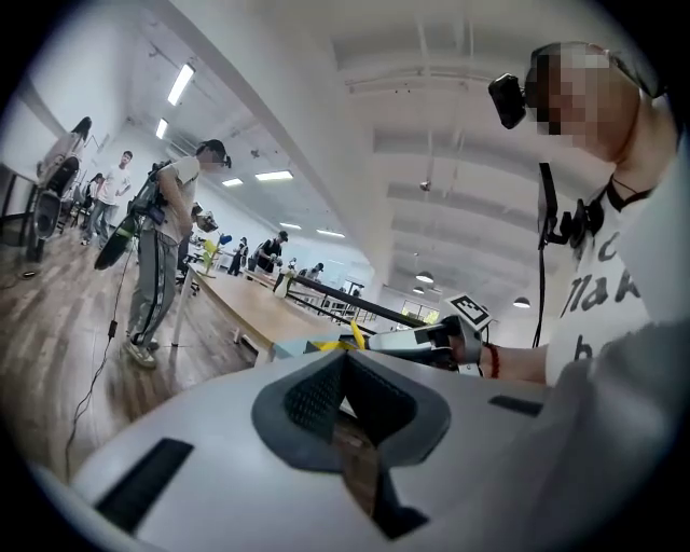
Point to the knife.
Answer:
(355, 335)

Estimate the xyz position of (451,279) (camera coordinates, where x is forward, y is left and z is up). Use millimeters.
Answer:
(6030, -4388, -284)

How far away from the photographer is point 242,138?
277.0 cm

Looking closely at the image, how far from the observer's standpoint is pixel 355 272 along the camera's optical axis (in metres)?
5.525

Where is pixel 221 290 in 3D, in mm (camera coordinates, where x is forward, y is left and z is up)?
(849, 748, -107)

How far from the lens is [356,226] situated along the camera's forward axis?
2959 mm

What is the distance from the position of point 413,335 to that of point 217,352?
6.020ft

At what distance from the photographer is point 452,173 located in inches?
94.60

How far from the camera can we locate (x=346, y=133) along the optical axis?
69.78 inches

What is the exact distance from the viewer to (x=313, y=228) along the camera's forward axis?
18.865 feet

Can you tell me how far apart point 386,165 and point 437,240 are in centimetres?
291.7

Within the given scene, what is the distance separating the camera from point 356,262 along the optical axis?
5.535 meters

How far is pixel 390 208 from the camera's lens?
169.14 inches

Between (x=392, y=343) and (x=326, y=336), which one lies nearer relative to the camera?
(x=392, y=343)

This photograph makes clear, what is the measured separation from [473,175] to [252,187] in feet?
20.858

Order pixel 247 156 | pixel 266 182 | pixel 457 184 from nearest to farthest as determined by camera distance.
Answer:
pixel 457 184
pixel 247 156
pixel 266 182

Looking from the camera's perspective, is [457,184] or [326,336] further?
[457,184]

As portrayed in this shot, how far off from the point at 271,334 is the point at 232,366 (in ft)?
3.636
